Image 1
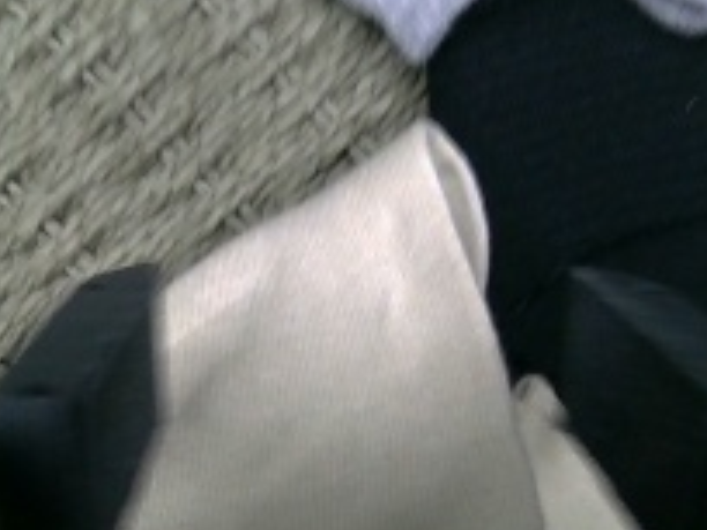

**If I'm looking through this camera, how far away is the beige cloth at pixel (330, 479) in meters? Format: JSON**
{"result_m": 0.126}

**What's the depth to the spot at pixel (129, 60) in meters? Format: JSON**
{"result_m": 0.146}

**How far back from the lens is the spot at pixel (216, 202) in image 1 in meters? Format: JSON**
{"result_m": 0.146}

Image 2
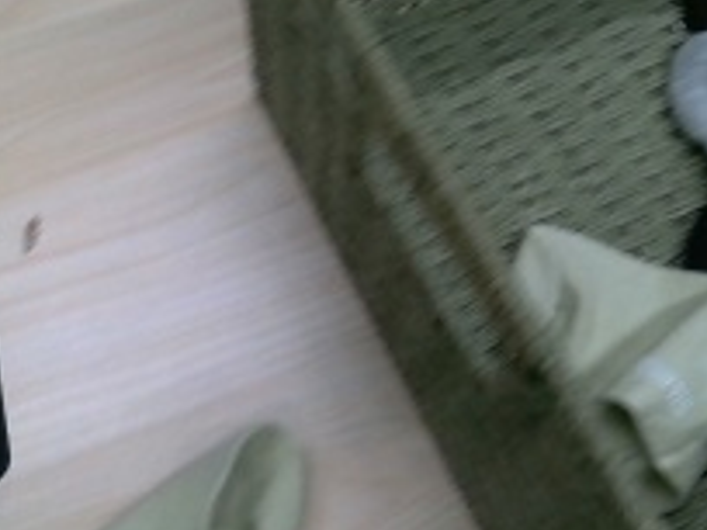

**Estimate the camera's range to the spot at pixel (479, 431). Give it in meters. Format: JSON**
{"result_m": 0.229}

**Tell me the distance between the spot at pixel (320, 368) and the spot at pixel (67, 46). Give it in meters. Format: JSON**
{"result_m": 0.184}

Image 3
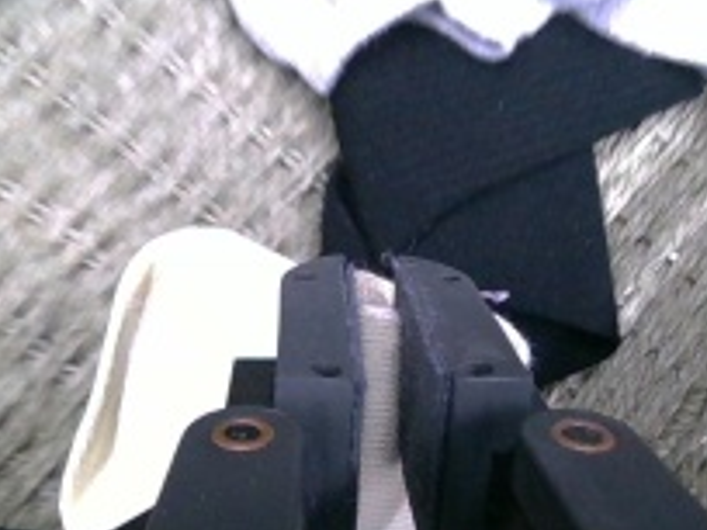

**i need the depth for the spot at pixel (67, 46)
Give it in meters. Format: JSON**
{"result_m": 0.204}

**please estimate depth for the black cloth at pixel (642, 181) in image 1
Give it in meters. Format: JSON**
{"result_m": 0.130}

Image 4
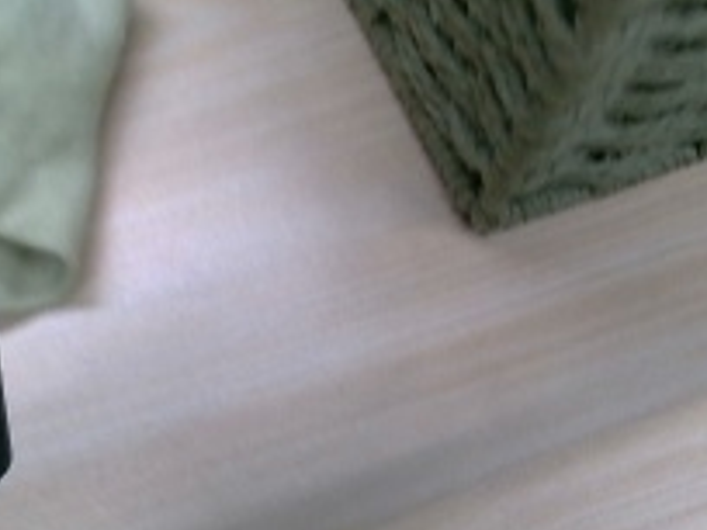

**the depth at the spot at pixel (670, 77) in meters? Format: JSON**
{"result_m": 0.142}

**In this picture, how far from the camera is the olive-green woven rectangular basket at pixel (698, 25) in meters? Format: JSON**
{"result_m": 0.128}

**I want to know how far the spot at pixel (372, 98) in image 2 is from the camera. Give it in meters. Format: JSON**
{"result_m": 0.206}

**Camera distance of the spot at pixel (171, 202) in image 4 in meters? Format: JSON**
{"result_m": 0.171}

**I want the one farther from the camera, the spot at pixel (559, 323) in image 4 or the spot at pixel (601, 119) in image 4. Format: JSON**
{"result": "spot at pixel (559, 323) in image 4"}

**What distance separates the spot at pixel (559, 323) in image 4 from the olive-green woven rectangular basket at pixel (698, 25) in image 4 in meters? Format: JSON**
{"result_m": 0.068}

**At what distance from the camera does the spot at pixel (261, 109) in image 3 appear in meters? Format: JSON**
{"result_m": 0.209}

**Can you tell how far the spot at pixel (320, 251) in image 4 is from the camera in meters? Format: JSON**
{"result_m": 0.171}

